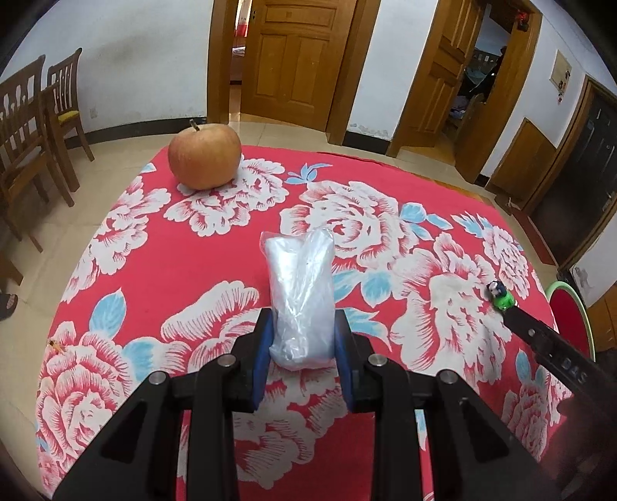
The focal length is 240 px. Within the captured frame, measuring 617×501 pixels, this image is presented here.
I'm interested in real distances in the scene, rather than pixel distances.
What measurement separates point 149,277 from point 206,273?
46 millimetres

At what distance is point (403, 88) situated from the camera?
1.195m

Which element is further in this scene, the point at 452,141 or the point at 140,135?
the point at 452,141

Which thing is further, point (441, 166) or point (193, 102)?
point (441, 166)

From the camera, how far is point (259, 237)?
18.5 centimetres

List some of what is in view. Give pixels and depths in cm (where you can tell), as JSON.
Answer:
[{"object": "crumpled clear plastic bag", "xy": [301, 292]}, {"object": "red flowered tablecloth", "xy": [216, 254], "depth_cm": 16.8}, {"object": "apple", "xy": [204, 155], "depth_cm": 17.5}]

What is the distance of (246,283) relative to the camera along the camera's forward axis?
0.157 meters

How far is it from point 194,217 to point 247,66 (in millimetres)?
1969

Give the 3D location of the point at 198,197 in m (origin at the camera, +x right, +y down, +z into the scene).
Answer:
(-0.102, -0.055, 0.205)

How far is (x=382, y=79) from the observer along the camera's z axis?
3.819 feet

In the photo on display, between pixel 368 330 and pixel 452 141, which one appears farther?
pixel 452 141

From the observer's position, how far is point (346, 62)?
116.1 cm

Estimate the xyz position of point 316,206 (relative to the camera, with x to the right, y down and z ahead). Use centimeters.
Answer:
(1.0, -4.6, 22.1)

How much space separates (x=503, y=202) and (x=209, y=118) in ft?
8.490

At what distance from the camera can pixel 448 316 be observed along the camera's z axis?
16.3 centimetres

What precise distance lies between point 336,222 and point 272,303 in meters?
0.120

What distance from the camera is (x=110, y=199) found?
920 millimetres

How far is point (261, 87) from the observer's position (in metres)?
1.544
